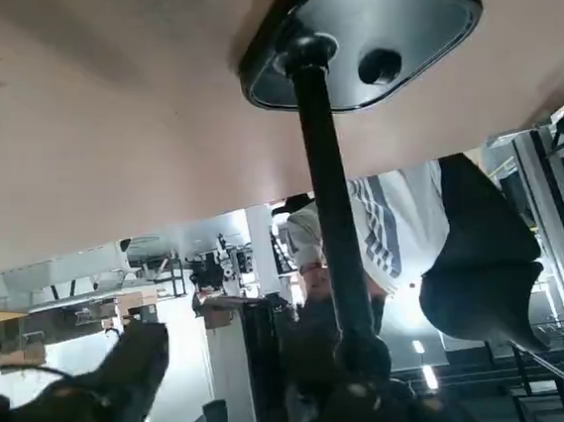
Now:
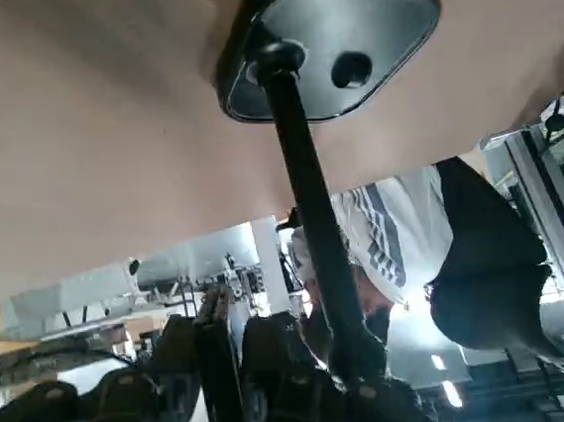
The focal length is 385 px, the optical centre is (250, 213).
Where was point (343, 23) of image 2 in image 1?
[380, 20]
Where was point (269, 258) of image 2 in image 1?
[260, 239]
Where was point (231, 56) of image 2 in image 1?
[260, 47]
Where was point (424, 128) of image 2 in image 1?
[436, 124]
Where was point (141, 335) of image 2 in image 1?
[130, 310]
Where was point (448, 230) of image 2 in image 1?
[445, 223]
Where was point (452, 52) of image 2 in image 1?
[478, 51]
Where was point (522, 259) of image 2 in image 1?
[514, 255]
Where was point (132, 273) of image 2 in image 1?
[123, 250]
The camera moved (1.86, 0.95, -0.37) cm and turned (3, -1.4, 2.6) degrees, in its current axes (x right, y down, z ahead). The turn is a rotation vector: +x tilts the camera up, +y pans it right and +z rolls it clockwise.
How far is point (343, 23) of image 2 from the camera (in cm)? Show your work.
In image 1: (380, 20)
Lens distortion: small
Without the rotation = (380, 20) rotated by (-3, 1.4, -2.6) degrees = (379, 37)
Disparity in x = 379 - 343 = 36 px
Pixels from centre = 379 - 250 = 129 px
Depth = (focal length * move right - pixels from centre * move ahead) / disparity = (385 * 1.86 - 129 * (-0.37)) / 36 = (716.1 - (-47.73)) / 36 = 763.83 / 36 = 21.2 cm
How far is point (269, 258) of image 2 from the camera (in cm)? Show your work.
In image 1: (260, 239)
Lens distortion: small
Without the rotation = (260, 239) rotated by (-3, 1.4, -2.6) degrees = (271, 259)
Disparity in x = 271 - 269 = 2 px, too small to triangulate
Estimated depth ~ 290.5 cm
